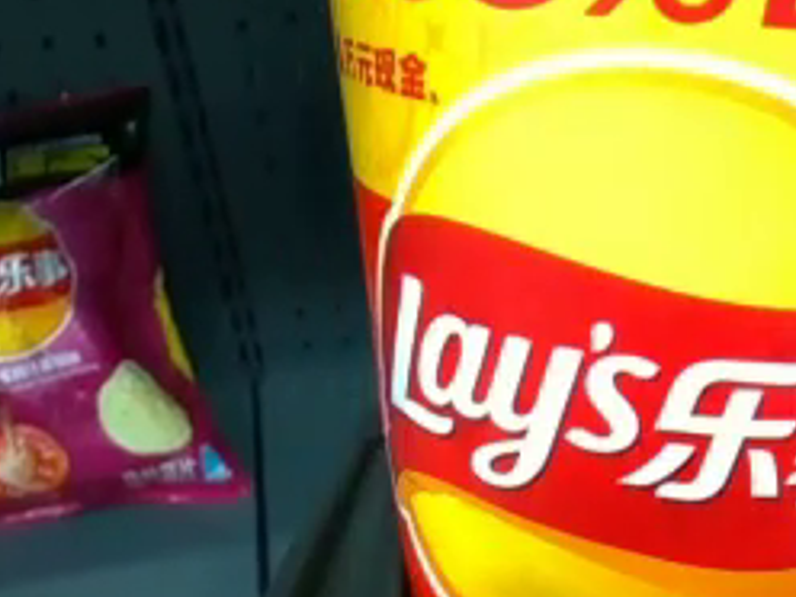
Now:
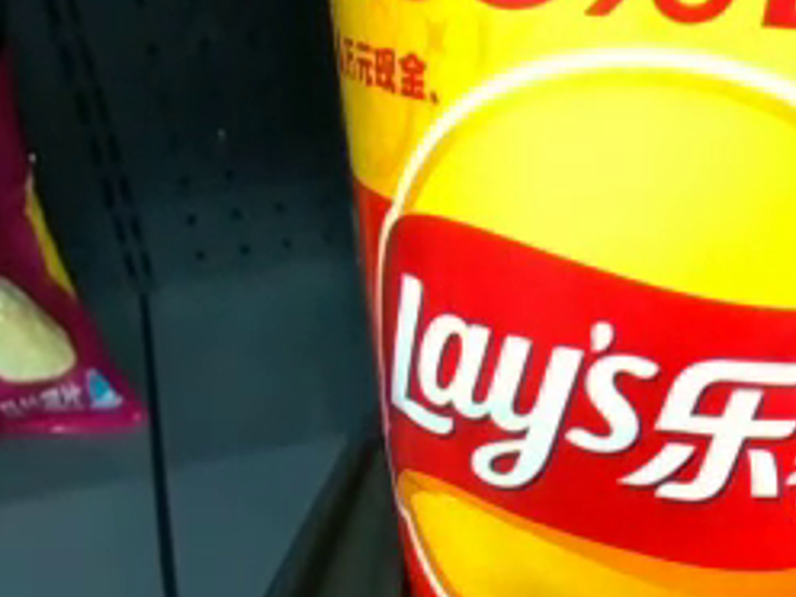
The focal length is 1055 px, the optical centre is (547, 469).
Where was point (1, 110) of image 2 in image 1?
[139, 216]
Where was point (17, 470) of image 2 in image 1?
[136, 534]
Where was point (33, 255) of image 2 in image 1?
[159, 341]
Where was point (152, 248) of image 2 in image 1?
[264, 338]
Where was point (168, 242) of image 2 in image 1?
[278, 332]
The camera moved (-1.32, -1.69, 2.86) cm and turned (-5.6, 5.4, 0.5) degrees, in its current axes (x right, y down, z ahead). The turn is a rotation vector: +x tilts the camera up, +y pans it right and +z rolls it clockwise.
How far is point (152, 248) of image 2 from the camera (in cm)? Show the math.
Same point in image 1: (264, 338)
Lens distortion: small
With the camera's turn undone = (264, 338) rotated by (5.6, -5.4, -0.5) degrees = (147, 229)
Parallax in y = 229 - 248 = -19 px
Pixels from centre = 229 - 469 = -240 px
Depth = (focal length · move down - pixels from centre · move ahead) / parallax = (1055 · (-1.69) - (-240) · 2.86) / (-19) = (-1782.95 - (-686.4)) / (-19) = -1096.55 / (-19) = 57.7 cm
